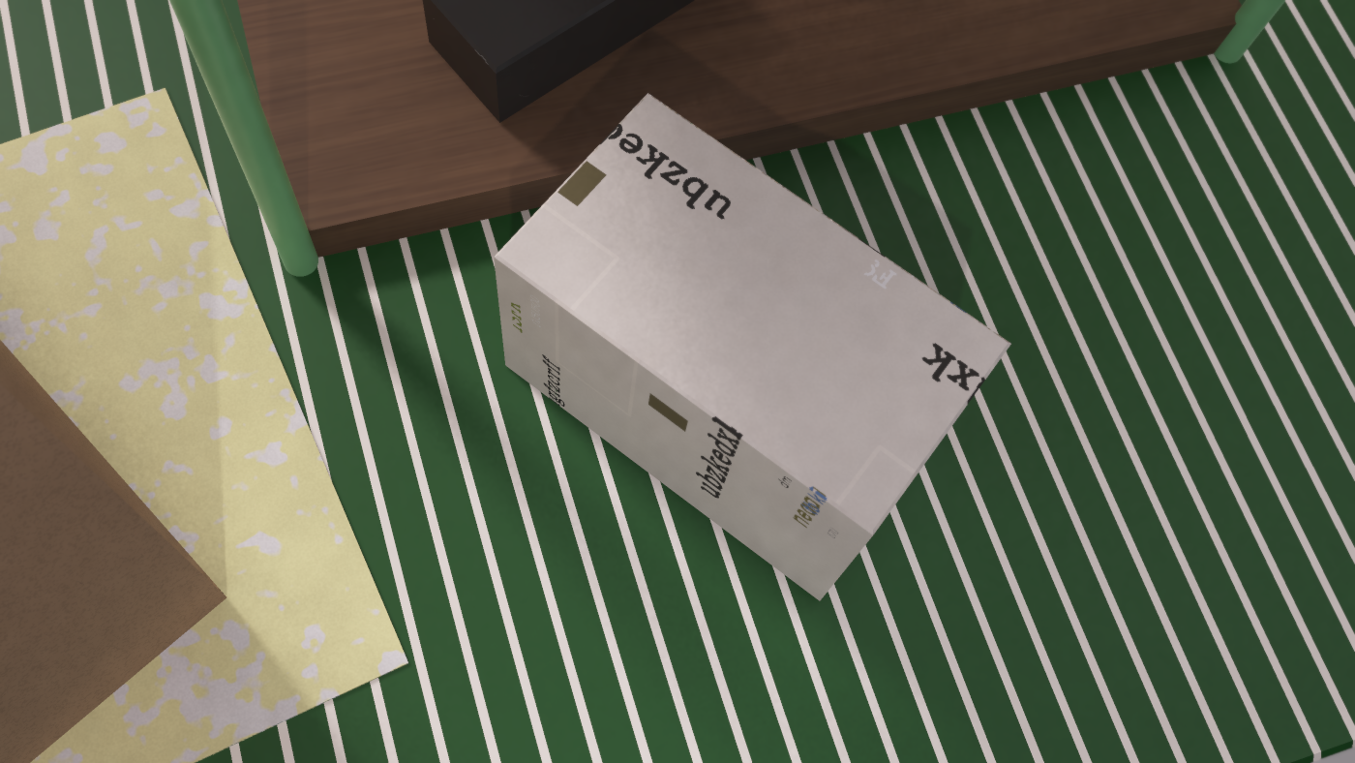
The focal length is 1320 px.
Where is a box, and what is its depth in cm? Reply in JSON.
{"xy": [737, 342], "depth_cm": 33.8}
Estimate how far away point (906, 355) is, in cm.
34.0
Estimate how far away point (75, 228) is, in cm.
41.5
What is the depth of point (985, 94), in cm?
45.4
